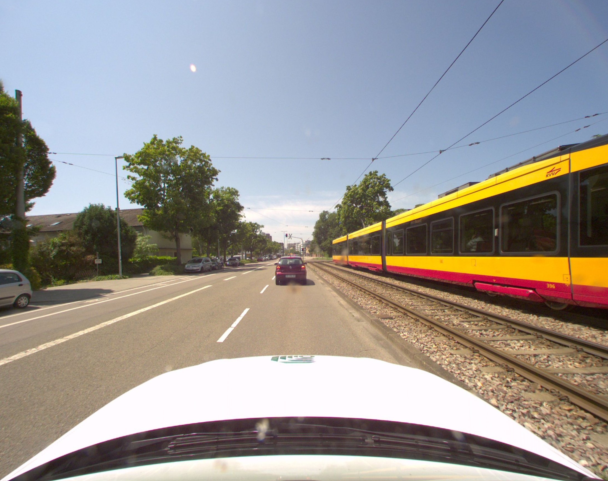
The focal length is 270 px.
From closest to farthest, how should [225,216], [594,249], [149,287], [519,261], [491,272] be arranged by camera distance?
[594,249] → [519,261] → [491,272] → [149,287] → [225,216]

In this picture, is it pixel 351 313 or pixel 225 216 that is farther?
pixel 225 216

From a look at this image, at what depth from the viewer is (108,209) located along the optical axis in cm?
2449

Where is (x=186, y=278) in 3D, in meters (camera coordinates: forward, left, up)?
(21.37, 9.71, -3.10)

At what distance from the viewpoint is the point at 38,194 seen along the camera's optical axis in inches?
579

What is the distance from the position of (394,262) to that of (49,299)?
1689cm

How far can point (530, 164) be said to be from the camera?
6.37 metres

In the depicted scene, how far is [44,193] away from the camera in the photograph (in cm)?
1530

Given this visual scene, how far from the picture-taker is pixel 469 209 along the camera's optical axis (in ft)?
27.1

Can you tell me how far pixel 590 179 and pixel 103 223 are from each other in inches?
1142

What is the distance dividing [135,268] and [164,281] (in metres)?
9.43

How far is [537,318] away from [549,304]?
0.62 meters

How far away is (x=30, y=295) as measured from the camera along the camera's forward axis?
9.74m

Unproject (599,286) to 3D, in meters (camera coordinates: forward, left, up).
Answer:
(4.94, -5.11, -0.80)

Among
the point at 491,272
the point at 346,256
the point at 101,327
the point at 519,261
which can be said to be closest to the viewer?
the point at 101,327

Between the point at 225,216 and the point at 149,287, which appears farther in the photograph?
the point at 225,216

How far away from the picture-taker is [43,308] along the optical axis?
978 cm

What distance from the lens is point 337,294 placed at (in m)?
10.3

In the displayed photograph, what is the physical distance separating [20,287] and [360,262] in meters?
19.7

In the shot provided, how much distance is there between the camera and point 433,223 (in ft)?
34.3

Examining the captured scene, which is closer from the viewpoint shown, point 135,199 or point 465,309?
point 465,309

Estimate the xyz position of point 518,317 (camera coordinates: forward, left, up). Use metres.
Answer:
(6.18, -4.73, -1.70)

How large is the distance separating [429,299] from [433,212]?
3577 millimetres
